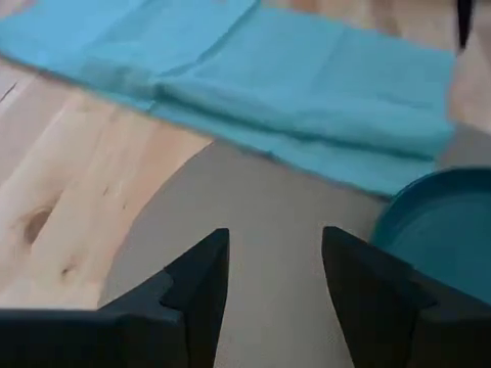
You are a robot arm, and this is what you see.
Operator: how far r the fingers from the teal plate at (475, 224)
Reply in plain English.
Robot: Looks like 17.4 cm.
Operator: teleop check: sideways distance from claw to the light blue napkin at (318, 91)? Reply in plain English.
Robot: Looks like 5.5 cm to the right.
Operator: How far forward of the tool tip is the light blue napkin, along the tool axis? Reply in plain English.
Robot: 22.4 cm or so.
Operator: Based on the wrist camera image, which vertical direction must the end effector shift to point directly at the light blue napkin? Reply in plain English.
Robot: That's a move up.
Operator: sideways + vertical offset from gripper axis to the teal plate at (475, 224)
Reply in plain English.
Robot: Move the gripper 13.8 cm to the right and 4.0 cm down.
